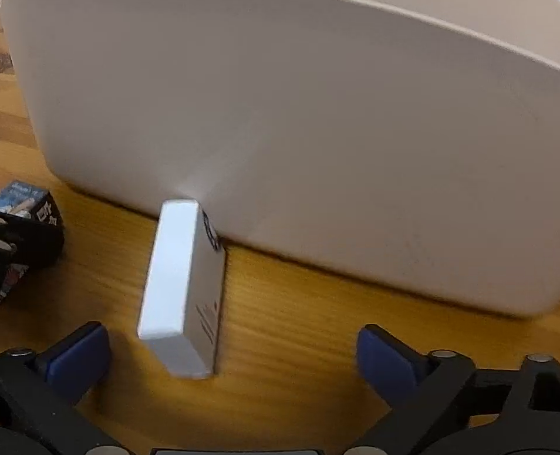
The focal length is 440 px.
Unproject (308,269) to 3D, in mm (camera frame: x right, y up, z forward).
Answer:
(13, -18, 192)

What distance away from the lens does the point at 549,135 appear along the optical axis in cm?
10.8

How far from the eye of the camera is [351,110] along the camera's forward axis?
0.396ft

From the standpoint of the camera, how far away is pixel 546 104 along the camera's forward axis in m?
0.10

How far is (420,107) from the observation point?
11.4 cm

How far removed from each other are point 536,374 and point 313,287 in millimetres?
113

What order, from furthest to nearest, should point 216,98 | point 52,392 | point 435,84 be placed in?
point 216,98 → point 435,84 → point 52,392

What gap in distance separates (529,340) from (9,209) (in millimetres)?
240

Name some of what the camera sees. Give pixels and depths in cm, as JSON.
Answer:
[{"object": "white box", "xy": [179, 285], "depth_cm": 13.8}]

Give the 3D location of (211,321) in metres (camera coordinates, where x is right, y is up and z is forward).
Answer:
(-0.024, -0.034, 0.153)

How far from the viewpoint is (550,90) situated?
98 millimetres

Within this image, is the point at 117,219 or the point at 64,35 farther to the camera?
the point at 117,219

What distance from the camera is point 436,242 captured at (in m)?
0.15

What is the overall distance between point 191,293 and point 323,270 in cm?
7.1

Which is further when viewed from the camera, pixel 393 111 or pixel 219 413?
pixel 219 413

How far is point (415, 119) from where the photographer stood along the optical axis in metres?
0.12

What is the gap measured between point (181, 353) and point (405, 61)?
11.0cm

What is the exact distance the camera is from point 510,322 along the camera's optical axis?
18.5 centimetres
